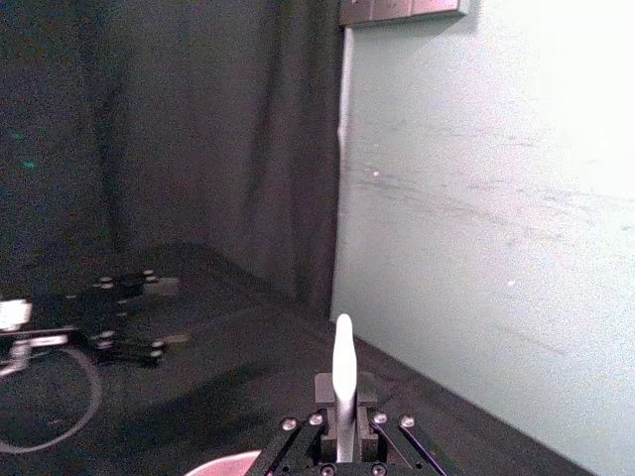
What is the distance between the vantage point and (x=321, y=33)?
81.4cm

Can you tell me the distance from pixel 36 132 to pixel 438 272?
774mm

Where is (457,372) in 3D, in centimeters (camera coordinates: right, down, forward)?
(29.0, 27.6, 80.1)

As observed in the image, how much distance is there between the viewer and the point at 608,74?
545 mm

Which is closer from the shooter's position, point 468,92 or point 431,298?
point 468,92

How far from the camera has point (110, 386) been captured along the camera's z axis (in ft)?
1.43

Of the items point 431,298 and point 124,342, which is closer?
point 124,342

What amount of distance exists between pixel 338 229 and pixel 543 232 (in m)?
0.46

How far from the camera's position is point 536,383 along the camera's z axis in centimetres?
69.3

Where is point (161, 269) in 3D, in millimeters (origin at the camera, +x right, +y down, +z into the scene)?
(-299, 59, 750)

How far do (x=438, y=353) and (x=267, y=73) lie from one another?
2.276ft

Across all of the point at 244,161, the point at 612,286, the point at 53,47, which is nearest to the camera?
the point at 612,286

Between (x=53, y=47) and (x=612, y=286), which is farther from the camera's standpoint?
(x=53, y=47)

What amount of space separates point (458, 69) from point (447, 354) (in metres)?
0.56

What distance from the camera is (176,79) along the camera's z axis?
750mm

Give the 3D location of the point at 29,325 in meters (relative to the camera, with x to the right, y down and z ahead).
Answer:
(-0.240, 0.073, 0.322)

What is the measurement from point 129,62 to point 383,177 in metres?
0.54

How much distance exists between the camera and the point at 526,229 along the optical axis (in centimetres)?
65.9

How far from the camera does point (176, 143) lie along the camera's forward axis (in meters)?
0.80

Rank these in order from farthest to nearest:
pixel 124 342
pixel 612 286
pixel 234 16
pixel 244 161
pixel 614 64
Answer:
pixel 244 161
pixel 234 16
pixel 612 286
pixel 614 64
pixel 124 342

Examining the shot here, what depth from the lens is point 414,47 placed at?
2.434 feet

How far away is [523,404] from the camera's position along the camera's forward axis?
0.71 m

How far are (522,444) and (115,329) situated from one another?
1.331 feet
